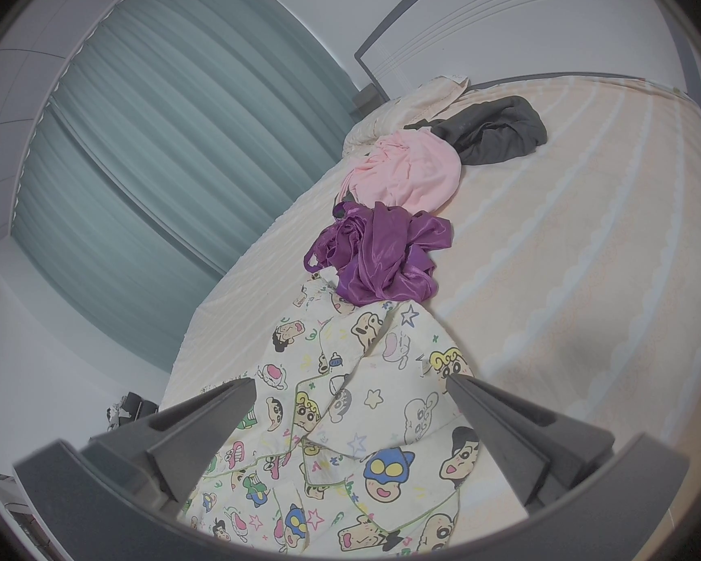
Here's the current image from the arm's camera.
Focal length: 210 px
Give me the range from the camera to point (263,227). Use inches. Answer in a sentence. -> Its depth is about 57.9 inches.
Measure the straight-line distance from point (289,387) to point (520,210). Use inches. Answer in a sentence. -> I'd say 15.5 inches.
How far does the camera sit from point (424,377) in inches? Tell me briefly. -> Roughly 7.1 inches from the viewpoint.
